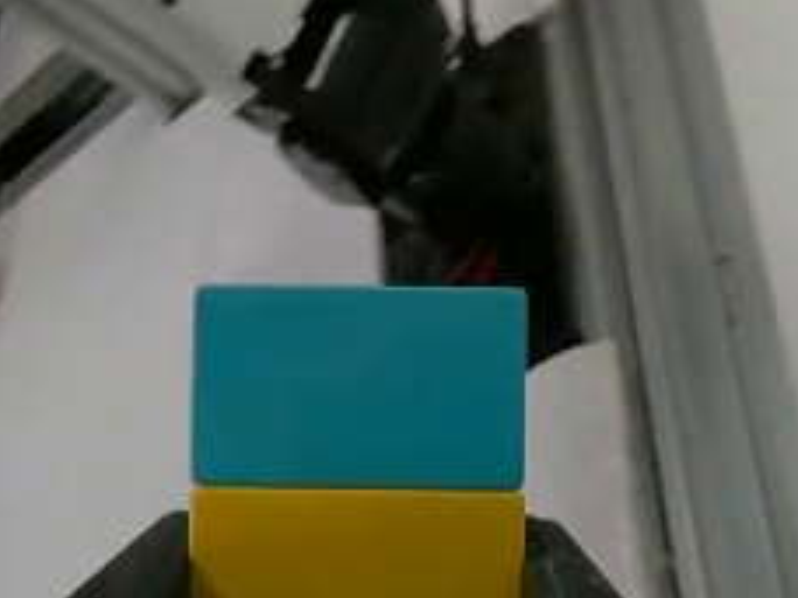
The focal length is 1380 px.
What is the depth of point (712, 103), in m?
0.585
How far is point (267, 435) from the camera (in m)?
0.129
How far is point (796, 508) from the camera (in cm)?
47.2
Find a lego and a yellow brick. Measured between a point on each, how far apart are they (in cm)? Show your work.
Lego: pixel (365, 386), depth ≈ 12.9 cm
Yellow brick: pixel (327, 589), depth ≈ 12.7 cm
Offset across the image ≈ 1.9 cm
Depth offset = 12.9 − 12.7 = 0.2 cm
Straight-line distance = √(offset across the image² + depth offset²) = √(1.9² + 0.2²) = 1.9 cm
